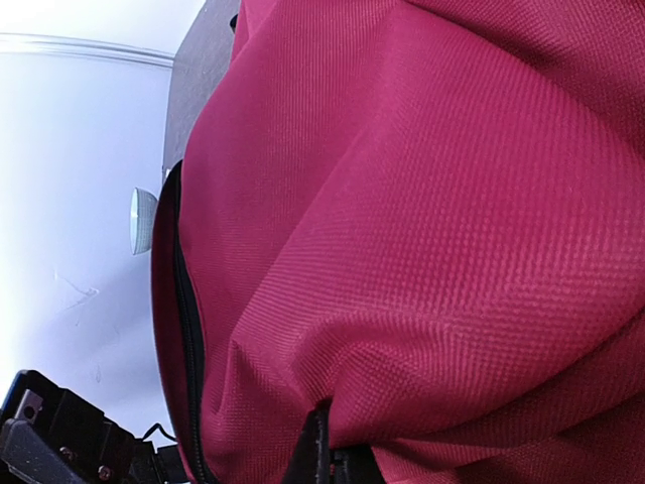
**Question:** I need to know which of the point at [127, 335] and the point at [583, 53] is farther from the camera. Reply in plain English.
**Answer:** Between the point at [127, 335] and the point at [583, 53], the more distant from the lens is the point at [127, 335].

**Question:** The point at [157, 94]: how much farther than the point at [368, 157] in inches? No need to be exact. Reply in plain English.
**Answer:** The depth gap between the point at [368, 157] and the farther point at [157, 94] is 22 inches.

**Question:** Quick one: depth of the point at [426, 351] in inches? No need to be exact. Reply in plain English.
**Answer:** Along the camera's viewing axis, the point at [426, 351] is 3 inches out.

**Question:** I'm trying to figure out if the point at [256, 417] or the point at [126, 306] is closer to the camera. Which? Reply in plain English.
**Answer:** Between the point at [256, 417] and the point at [126, 306], the lens is nearest to the point at [256, 417].

